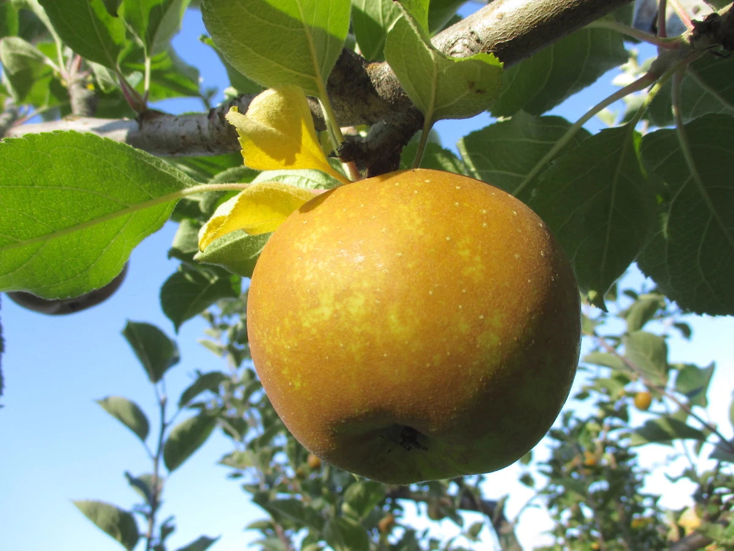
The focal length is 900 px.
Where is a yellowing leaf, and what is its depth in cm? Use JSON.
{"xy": [280, 132], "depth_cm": 20.6}
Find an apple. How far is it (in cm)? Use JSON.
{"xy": [415, 327], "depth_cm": 17.4}
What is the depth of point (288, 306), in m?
0.183
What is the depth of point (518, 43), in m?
0.216
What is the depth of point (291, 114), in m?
0.207
